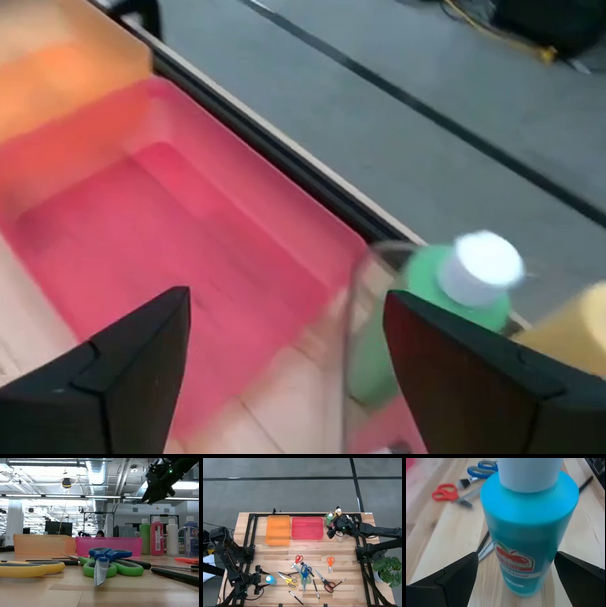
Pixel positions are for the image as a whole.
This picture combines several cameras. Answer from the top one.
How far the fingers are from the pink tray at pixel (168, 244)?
About 27.5 cm

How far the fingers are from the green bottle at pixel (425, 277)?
About 11.9 cm

